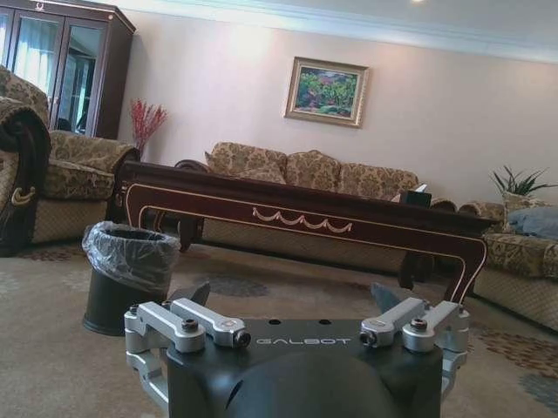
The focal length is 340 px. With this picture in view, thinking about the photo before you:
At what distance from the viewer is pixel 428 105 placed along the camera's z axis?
11.652 ft

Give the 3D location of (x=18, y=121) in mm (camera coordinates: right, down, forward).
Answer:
(-1052, -370, 1390)

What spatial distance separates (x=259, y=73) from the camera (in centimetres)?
364.7

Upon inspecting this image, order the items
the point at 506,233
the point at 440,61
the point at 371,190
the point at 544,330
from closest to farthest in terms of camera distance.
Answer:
the point at 544,330 → the point at 506,233 → the point at 371,190 → the point at 440,61

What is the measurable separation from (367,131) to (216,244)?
6.539 ft

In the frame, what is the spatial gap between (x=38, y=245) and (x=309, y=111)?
2732mm

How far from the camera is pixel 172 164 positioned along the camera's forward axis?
3.63m

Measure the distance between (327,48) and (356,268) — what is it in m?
2.36

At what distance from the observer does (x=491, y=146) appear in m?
3.52

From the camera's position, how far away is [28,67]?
3447 mm

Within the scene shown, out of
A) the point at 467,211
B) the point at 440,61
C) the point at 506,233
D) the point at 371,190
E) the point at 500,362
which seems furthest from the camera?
the point at 440,61

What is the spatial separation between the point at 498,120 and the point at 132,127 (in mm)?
3886

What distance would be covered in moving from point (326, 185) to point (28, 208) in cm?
233.4

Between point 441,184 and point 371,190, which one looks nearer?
point 371,190

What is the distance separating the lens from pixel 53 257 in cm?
160.6

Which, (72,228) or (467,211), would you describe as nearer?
(72,228)

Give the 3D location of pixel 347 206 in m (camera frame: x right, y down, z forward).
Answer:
(0.324, -0.020, 1.538)

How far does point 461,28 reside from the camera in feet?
11.39

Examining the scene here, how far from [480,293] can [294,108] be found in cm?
244.2

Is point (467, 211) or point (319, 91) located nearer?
point (467, 211)

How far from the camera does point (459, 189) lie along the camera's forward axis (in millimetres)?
3537

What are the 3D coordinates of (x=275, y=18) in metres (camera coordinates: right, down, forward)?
(0.007, -2.058, 3.625)

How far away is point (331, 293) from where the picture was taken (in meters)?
1.80
